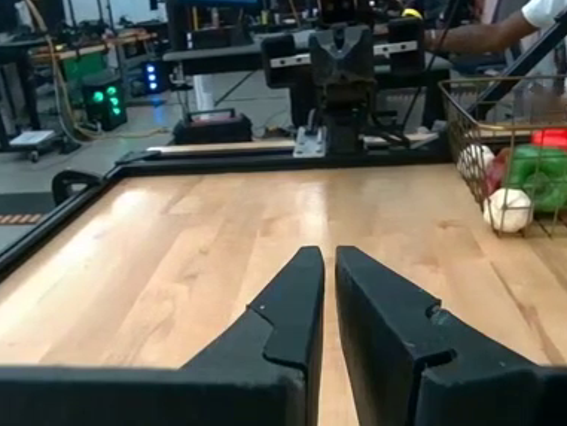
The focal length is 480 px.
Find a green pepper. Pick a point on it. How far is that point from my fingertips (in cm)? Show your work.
Where the fingertips would meet: at (329, 276), depth ~ 11.0 cm
Green pepper: at (543, 167), depth ~ 51.7 cm
Forward = object depth - fingertip depth = 51.7 - 11.0 = 40.7 cm
Right of the fingertips ~ 26.9 cm
Down from the fingertips ~ -4.6 cm
Total distance = sqrt(forward**2 + right**2 + down**2) = sqrt(40.7**2 + 26.9**2 + (-4.6)**2) = 49.0 cm
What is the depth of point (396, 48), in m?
0.570
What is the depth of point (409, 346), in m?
0.063
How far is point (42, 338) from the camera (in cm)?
40.0
